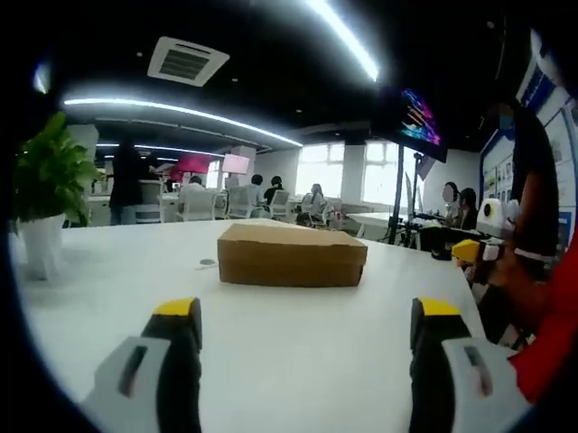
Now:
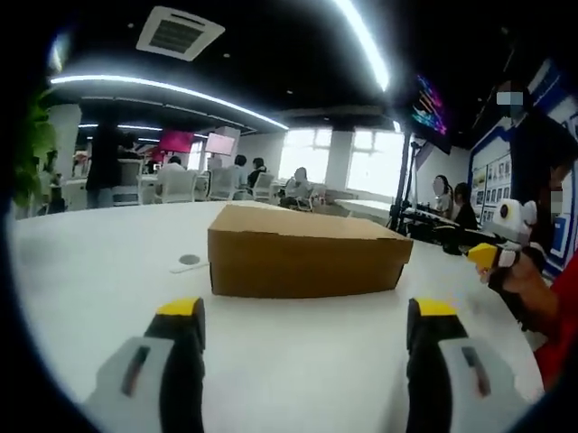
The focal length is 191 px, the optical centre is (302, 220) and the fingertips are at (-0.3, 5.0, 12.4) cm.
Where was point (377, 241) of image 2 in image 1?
[331, 246]
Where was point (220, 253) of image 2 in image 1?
[228, 257]
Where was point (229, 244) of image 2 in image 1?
[231, 249]
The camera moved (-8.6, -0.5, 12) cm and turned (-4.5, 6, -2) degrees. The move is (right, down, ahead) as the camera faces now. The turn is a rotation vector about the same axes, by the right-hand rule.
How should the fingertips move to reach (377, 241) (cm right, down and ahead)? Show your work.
In image 1: (331, 246)
Lens distortion: small
With the camera's turn undone = (331, 246) rotated by (4.5, -6, 2) degrees = (310, 231)
Shift in x = 310 - 377 = -67 px
Pixels from centre = 310 - 302 = 8 px
Depth = (focal length * move right - pixels from centre * move ahead) / shift = (191 * (-8.6) - 8 * 12) / (-67) = (-1642.6 - 96) / (-67) = -1738.6 / (-67) = 25.9 cm
Right of the camera ≈ 10.7 cm
Down from the camera ≈ 3.0 cm
From the fingertips = (right, down, depth) - fingertips = (10.7, 3.0, 25.9) - (-0.3, 5.0, 12.4) = (11.0, -2.0, 13.5) cm
Between the fingers? no
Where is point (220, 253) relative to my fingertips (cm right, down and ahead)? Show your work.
In image 1: (228, 257)
Lens distortion: too large to triangulate
Depth by eye ≈ 20.4 cm
Right of the camera ≈ -9.4 cm
Down from the camera ≈ 3.8 cm
From the fingertips = (right, down, depth) - fingertips = (-9.4, 3.8, 20.4) - (-0.3, 5.0, 12.4) = (-9.1, -1.2, 8.0) cm
Between the fingers? no
